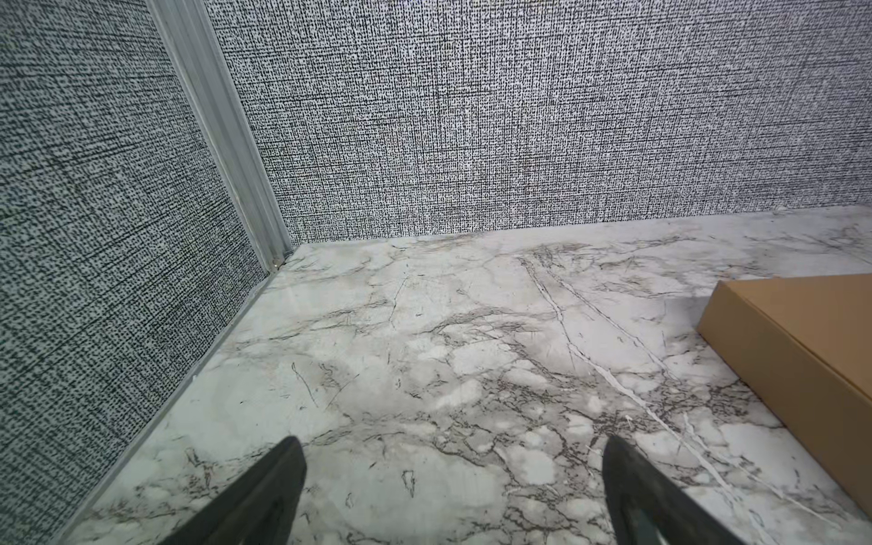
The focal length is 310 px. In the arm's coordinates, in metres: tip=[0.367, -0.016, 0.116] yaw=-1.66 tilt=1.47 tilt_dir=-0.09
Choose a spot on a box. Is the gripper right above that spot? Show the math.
Box: pixel (801, 349)
Where the gripper would land: below the image
Gap right in the image ~ 0.221 m
Gap up in the image ~ 0.085 m
Image right, in the arm's axes = (cos(yaw), sin(yaw)) = (cos(-1.66), sin(-1.66)) = (-0.089, -0.996)
Image up, in the arm's axes = (-sin(yaw), cos(yaw)) = (0.996, -0.089)
Move = gap right * image right + gap up * image up = 0.221 * (-0.089, -0.996) + 0.085 * (0.996, -0.089) = (0.065, -0.228) m
New position = tip + move = (0.367, -0.016) + (0.065, -0.228) = (0.432, -0.244) m
Distance to move = sqrt(0.065**2 + (-0.228)**2) = 0.237 m
Lined up (within 0.02 m)? 0.237 >= 0.02, so no
